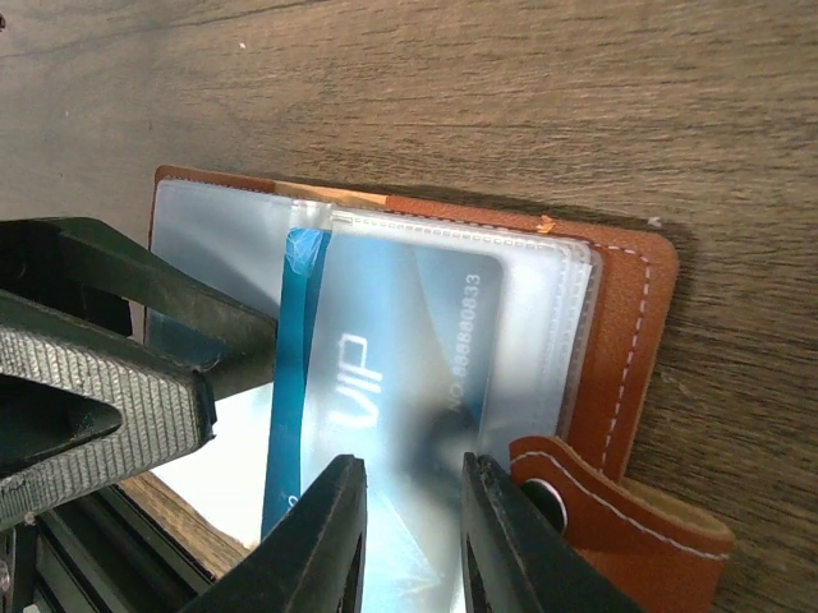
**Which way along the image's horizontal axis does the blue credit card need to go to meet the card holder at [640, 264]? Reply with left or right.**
right

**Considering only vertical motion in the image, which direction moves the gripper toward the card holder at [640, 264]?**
up

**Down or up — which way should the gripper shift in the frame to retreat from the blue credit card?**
down

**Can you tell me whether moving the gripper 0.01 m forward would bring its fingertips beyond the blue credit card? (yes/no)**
no

